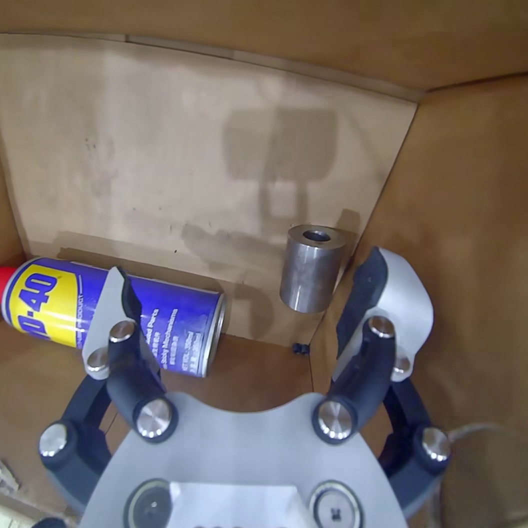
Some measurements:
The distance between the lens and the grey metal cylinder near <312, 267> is 15.1 cm.
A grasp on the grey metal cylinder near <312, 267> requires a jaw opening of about 3.6 cm.
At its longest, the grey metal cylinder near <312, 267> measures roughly 6.1 cm.
